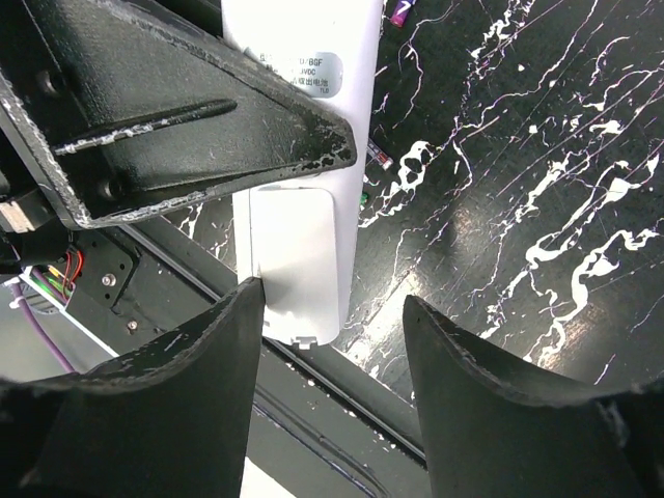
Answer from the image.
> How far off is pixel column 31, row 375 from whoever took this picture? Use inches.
~19.1 in
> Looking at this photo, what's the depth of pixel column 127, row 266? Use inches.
~16.6 in
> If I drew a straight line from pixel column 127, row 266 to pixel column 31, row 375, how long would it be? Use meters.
~0.209 m
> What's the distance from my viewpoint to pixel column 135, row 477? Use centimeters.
~6.1 cm
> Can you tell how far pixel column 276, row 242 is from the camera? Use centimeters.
~13.8 cm
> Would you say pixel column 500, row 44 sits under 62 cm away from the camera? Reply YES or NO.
YES
